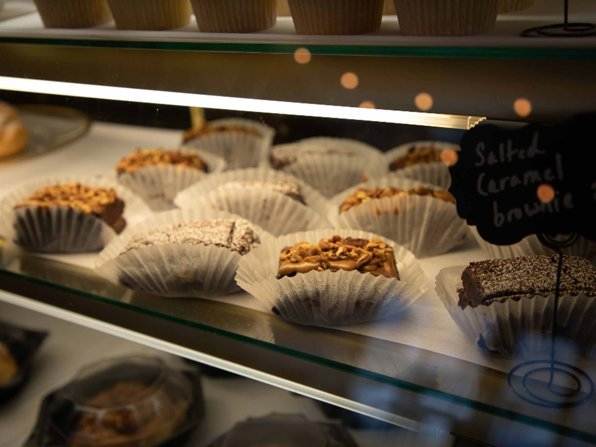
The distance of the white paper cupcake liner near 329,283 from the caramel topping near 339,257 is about 0.021 m.
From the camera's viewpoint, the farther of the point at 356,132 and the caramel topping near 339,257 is the point at 356,132.
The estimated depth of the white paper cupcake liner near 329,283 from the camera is 0.510 m.
